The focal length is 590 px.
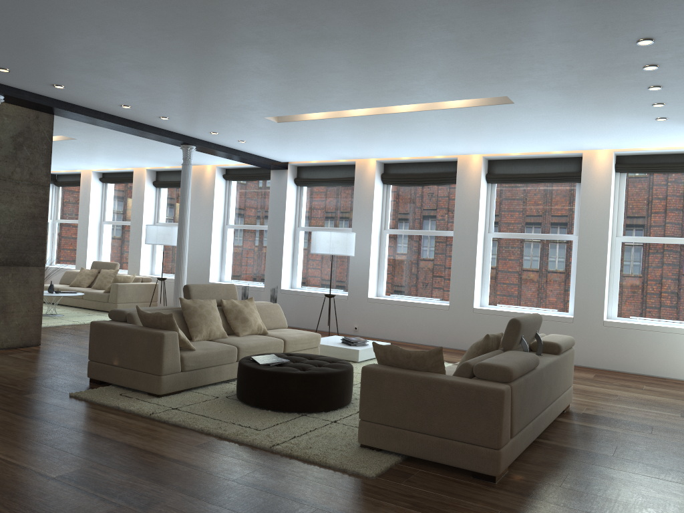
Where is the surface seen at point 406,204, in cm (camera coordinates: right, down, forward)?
(110, -90, 1013)

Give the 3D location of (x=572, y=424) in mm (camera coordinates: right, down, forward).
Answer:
(2009, 1462, 5156)

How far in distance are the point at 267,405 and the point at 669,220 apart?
20.5 ft

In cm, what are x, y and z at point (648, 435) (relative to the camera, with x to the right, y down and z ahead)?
(255, 149, 494)

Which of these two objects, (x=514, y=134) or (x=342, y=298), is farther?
(x=342, y=298)

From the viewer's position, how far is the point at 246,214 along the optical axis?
11932 mm

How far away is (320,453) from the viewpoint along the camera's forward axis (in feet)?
13.0

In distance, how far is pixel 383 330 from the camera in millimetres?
9868

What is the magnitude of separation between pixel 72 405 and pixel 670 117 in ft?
21.0

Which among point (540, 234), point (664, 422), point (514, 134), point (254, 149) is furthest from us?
point (254, 149)

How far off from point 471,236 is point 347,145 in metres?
2.36

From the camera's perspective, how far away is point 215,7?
4058 mm

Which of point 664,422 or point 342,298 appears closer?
point 664,422

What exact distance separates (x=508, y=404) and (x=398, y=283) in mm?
6408

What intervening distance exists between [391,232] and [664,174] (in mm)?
4208

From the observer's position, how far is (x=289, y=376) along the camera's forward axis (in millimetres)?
4894

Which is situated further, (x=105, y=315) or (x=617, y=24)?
(x=105, y=315)

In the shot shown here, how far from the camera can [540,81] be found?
17.3 feet

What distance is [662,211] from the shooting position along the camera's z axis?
8149 millimetres

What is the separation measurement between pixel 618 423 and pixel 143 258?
10.4 metres

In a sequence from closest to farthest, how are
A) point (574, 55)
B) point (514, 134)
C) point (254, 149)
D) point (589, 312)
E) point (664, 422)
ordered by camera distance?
point (574, 55)
point (664, 422)
point (514, 134)
point (589, 312)
point (254, 149)

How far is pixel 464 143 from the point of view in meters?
8.19

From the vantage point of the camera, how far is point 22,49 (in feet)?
17.1
